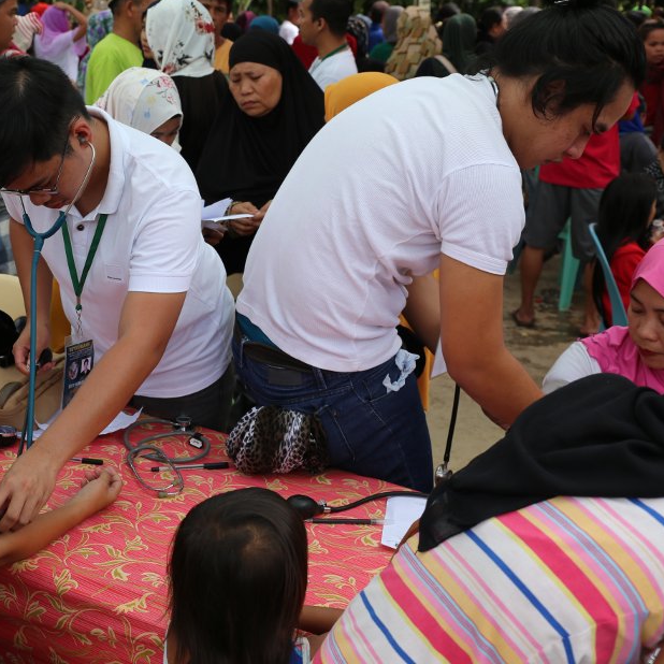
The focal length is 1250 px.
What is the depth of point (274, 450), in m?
1.98
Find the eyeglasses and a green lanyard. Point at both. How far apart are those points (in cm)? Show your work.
Eyeglasses: at (55, 182), depth ≈ 191.4 cm
Green lanyard: at (87, 261), depth ≈ 205.2 cm
Difference across the image ≈ 12.1 cm
Depth difference = 205.2 - 191.4 = 13.8 cm
Straight-line distance = √(difference across the image² + depth difference²) = √(12.1² + 13.8²) = 18.4 cm
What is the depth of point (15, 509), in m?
1.82
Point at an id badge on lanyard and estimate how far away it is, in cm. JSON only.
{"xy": [76, 337], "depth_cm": 219.6}
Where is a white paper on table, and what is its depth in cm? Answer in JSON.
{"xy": [109, 429], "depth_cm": 216.6}
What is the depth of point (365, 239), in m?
1.86
